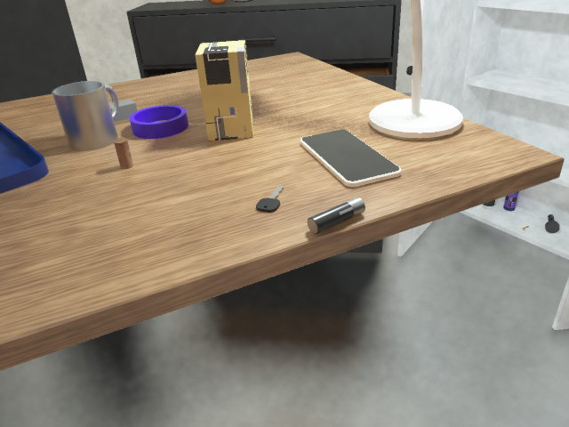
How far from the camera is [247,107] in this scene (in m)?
0.689

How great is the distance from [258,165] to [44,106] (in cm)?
53.9

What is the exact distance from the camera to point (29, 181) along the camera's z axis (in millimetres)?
623

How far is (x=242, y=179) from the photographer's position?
1.963ft

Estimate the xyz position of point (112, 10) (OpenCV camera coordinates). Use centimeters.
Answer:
(-120.5, -142.3, 327.8)

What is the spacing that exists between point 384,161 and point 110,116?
42.0 centimetres

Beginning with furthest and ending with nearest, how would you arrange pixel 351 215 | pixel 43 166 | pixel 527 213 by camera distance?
pixel 527 213
pixel 43 166
pixel 351 215

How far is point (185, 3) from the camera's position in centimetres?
160.0

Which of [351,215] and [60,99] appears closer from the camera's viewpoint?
[351,215]

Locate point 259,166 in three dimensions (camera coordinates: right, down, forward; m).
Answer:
(-0.034, -0.062, 0.626)

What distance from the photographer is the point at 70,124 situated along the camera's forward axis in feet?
2.257

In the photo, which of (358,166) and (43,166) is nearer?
(358,166)

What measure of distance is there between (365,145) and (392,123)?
0.071 metres

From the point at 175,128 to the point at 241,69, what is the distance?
0.153m

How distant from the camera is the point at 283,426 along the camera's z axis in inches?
45.84

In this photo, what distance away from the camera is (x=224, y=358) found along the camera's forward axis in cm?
135.9

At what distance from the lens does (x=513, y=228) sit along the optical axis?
71.02 inches
